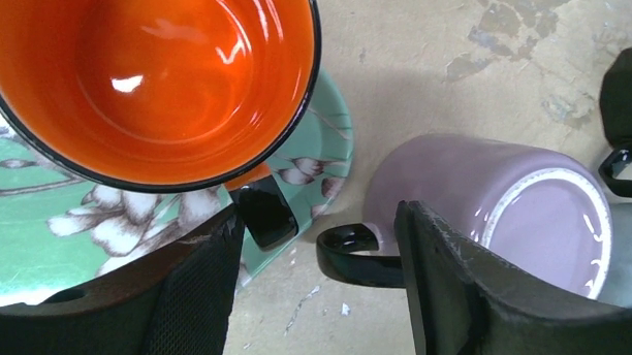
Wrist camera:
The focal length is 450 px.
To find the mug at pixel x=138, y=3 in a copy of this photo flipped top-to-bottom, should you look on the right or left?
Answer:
left
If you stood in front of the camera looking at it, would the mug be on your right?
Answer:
yes
